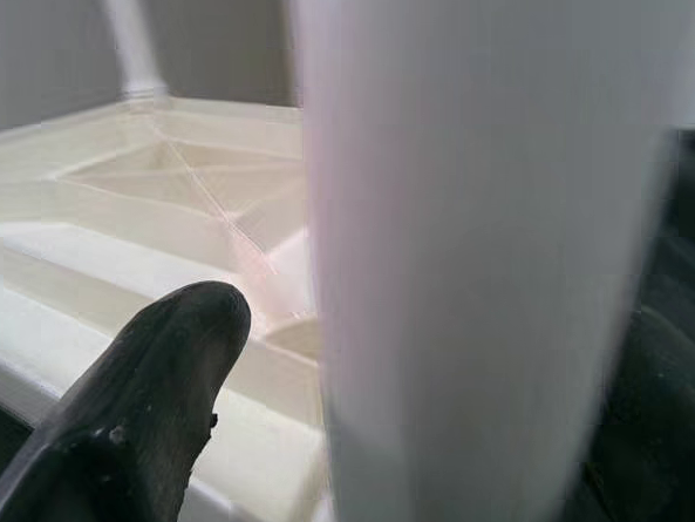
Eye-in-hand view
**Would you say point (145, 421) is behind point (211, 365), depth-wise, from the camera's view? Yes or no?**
No

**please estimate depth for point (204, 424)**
7.7cm

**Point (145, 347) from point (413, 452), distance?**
4.0cm

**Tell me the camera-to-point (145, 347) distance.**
6.7cm

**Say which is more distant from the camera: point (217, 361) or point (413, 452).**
Point (217, 361)

